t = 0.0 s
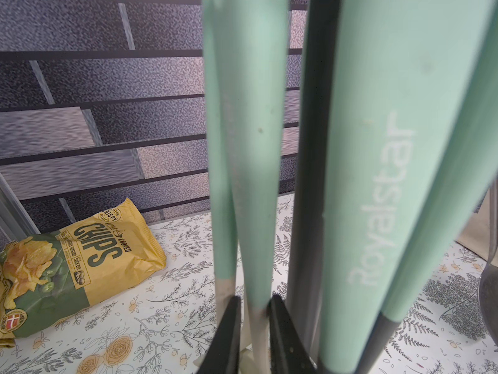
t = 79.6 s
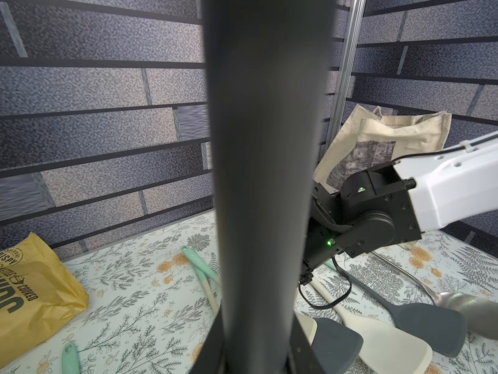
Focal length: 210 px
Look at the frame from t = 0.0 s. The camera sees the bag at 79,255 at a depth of 0.38 metres.
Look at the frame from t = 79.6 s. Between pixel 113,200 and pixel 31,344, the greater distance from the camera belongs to pixel 113,200.
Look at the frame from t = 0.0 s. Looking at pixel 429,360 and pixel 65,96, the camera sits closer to pixel 429,360.
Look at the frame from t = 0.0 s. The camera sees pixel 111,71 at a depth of 0.43 metres.
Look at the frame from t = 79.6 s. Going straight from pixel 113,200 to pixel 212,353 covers 0.56 metres.
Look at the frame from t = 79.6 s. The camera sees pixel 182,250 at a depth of 0.51 metres.
